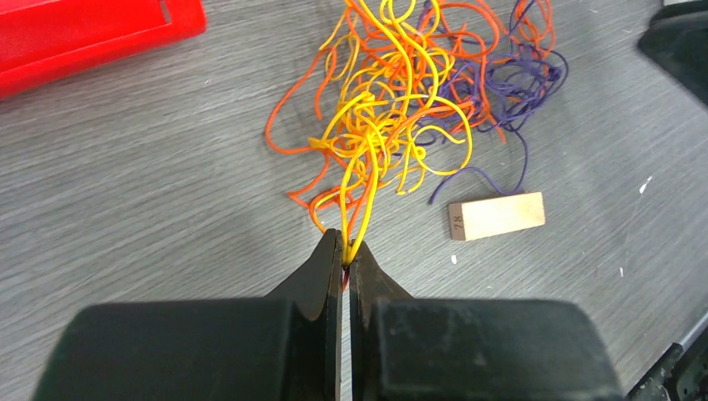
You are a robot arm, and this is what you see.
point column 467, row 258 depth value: 25 cm
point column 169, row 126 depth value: 18 cm
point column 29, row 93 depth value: 16 cm
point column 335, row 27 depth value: 22 cm
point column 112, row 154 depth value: 17 cm
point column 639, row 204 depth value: 33 cm
